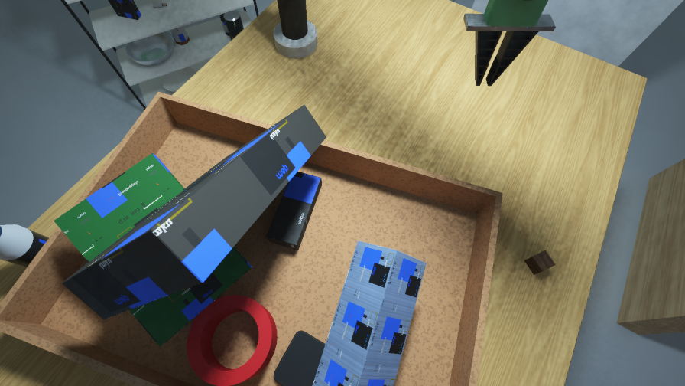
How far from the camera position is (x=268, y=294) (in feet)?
1.68

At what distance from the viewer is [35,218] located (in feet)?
4.22

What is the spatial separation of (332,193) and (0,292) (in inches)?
20.81

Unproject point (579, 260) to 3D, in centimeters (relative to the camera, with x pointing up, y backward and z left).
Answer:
(-11.0, -55.3, -39.1)

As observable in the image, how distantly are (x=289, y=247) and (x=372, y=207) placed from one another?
6.18 inches

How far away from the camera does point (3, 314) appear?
1.407ft

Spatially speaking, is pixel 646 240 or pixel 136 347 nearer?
pixel 136 347

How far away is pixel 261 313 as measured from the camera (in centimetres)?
45.6

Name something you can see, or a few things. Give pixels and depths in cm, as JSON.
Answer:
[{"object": "cube", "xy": [540, 263], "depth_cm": 52.3}, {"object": "box", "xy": [197, 222], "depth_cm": 27.8}]

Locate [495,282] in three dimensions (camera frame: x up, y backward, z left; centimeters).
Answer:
(-14.2, -53.3, -24.3)

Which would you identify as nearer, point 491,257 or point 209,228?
point 209,228

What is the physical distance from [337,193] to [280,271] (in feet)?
0.54

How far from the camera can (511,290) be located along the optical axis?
0.53 metres

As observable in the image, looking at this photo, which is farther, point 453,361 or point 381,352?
point 453,361

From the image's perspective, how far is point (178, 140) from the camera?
629 mm

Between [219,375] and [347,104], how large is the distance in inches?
20.09

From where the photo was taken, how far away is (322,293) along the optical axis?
51.6 cm

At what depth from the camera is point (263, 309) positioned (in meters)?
0.46
